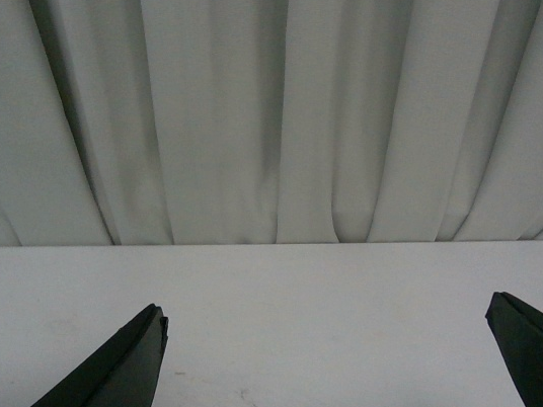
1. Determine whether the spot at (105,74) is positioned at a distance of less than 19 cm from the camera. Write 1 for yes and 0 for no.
0
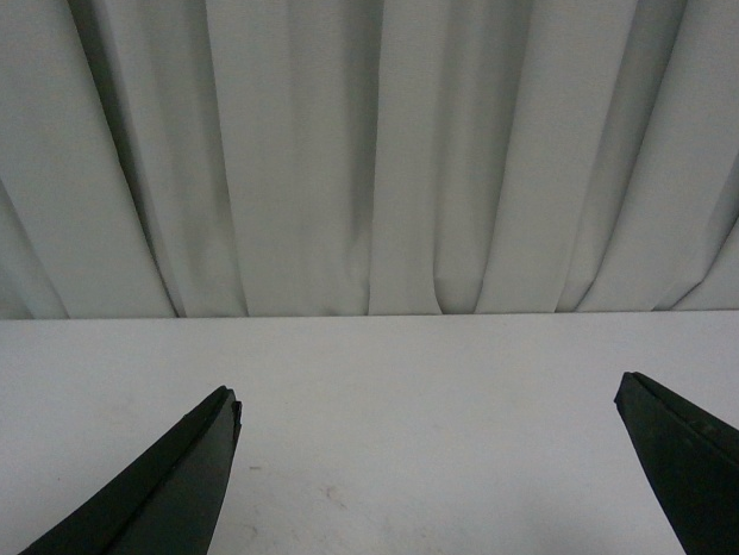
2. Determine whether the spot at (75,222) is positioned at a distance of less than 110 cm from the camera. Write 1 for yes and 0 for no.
1
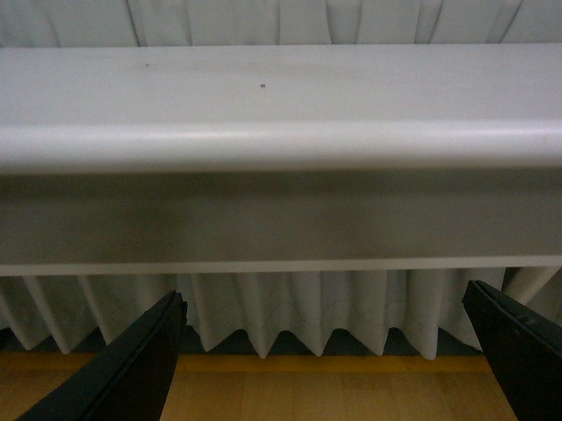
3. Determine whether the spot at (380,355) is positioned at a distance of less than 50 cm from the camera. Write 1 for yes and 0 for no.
0
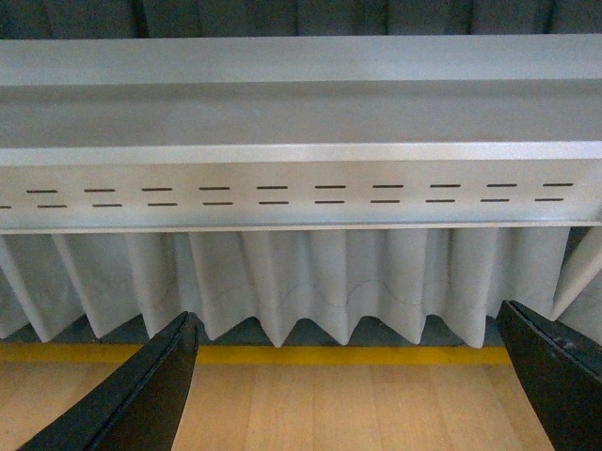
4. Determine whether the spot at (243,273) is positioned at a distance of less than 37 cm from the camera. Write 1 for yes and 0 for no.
0
